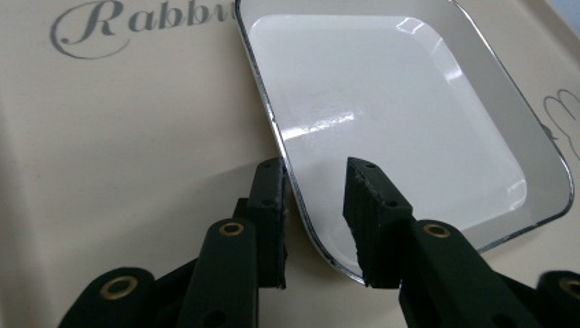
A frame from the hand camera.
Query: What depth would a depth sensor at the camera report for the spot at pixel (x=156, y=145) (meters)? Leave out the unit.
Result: 0.122
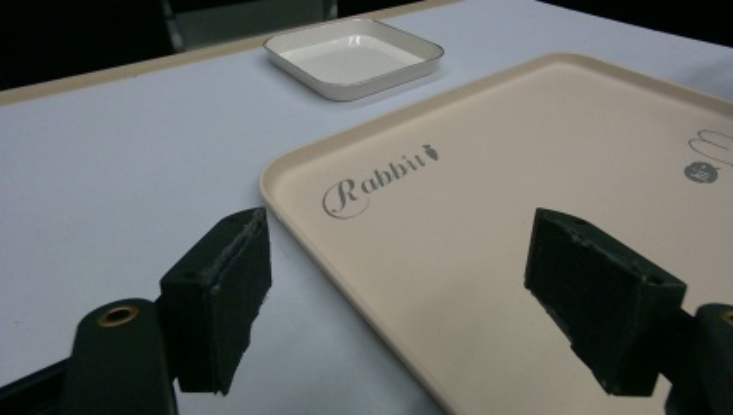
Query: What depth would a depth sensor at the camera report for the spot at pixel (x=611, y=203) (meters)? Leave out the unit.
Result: 0.246
